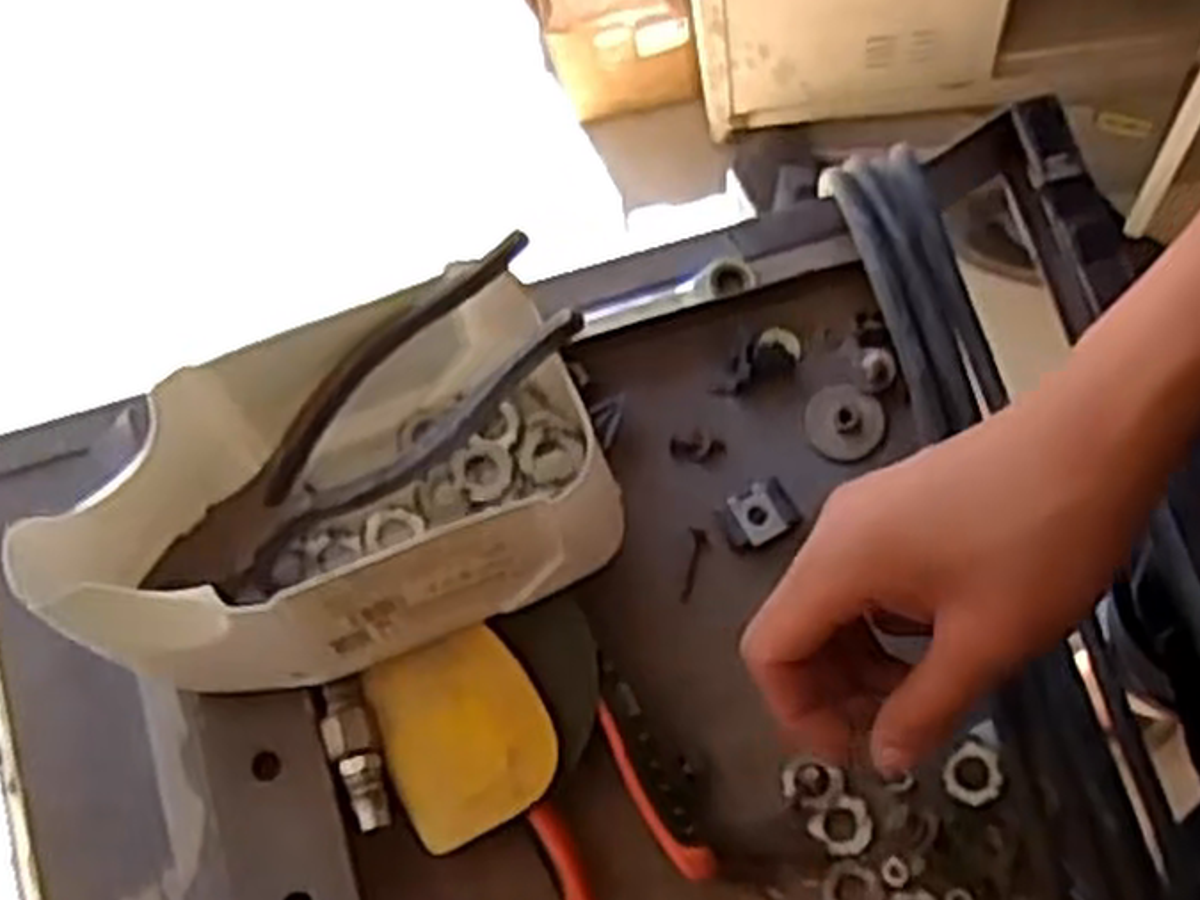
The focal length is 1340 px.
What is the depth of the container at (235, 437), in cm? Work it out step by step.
Opposite edges: (12, 596), (573, 378)
True span ≈ 19.9 cm
Span in pixels = √((573 − 12)² + (596 − 378)²) = 602 px
Distance = focal length × true span ÷ span in pixels = 1340 × 19.9 ÷ 602 = 44.3 cm
